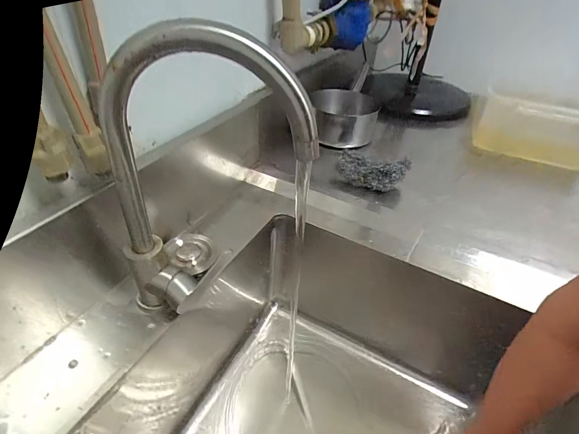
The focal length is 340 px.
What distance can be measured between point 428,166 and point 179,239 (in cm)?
54.8

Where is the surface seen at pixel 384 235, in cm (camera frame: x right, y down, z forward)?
(16.3, 3.1, 57.5)

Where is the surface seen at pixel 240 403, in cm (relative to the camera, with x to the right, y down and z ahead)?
(-9.0, 34.6, 62.4)

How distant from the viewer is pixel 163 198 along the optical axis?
0.793 m

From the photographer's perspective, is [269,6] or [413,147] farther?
[413,147]

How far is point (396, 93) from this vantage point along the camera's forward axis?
43.32 inches

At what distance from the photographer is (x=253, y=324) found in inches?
28.93

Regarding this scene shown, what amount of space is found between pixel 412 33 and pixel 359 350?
37.27 inches

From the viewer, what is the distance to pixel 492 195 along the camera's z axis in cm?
71.7

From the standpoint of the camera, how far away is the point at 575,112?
0.722m

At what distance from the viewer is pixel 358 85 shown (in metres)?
1.194

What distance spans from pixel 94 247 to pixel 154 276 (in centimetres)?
14.5

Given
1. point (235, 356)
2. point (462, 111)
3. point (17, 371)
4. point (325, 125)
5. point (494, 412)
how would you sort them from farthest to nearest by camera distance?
point (462, 111), point (325, 125), point (235, 356), point (494, 412), point (17, 371)

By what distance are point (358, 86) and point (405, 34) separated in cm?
22.2

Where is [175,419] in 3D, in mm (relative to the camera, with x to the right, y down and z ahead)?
(-202, 360, 597)

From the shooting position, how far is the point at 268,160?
70.0 centimetres

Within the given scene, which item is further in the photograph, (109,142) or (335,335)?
(335,335)

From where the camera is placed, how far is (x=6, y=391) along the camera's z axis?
1.155 ft

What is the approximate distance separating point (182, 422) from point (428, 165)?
713 mm

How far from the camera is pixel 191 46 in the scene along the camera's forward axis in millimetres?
259

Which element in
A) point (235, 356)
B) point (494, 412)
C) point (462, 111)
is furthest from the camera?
point (462, 111)

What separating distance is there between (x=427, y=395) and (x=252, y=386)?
1.115 ft

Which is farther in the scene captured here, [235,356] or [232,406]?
[235,356]
